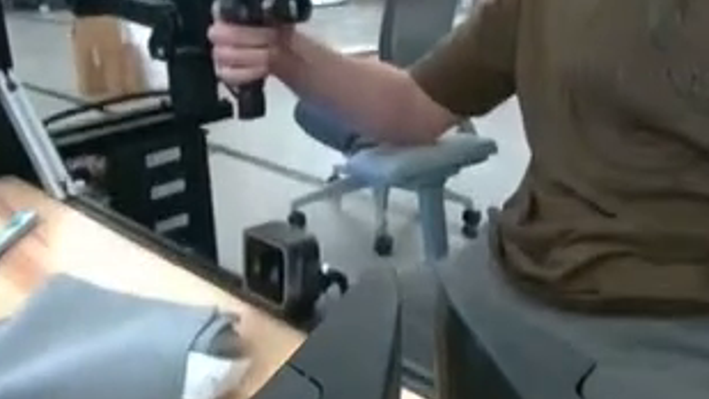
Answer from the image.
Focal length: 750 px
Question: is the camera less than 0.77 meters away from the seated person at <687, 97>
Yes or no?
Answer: Yes

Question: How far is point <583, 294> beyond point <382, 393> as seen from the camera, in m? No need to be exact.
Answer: 0.59

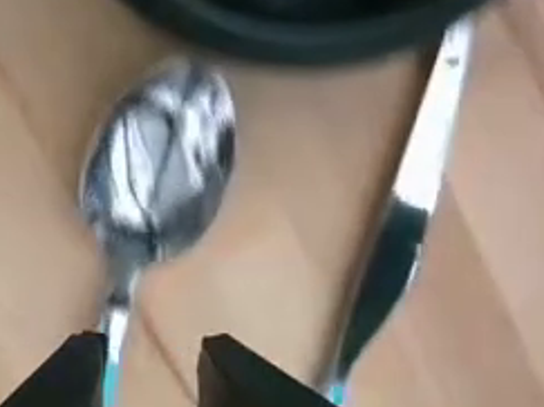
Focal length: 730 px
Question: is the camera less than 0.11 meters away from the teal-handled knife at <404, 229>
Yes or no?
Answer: No

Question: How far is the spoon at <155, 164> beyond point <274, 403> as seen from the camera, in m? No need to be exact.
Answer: 0.10

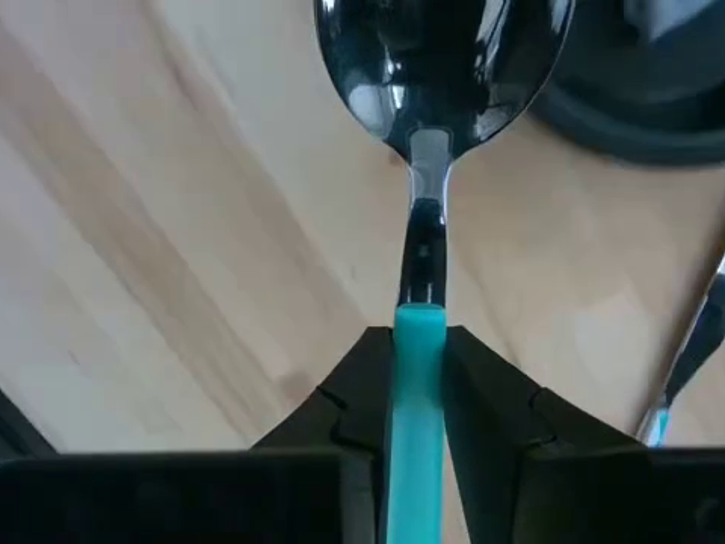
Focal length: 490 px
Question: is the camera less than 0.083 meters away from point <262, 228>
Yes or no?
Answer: No

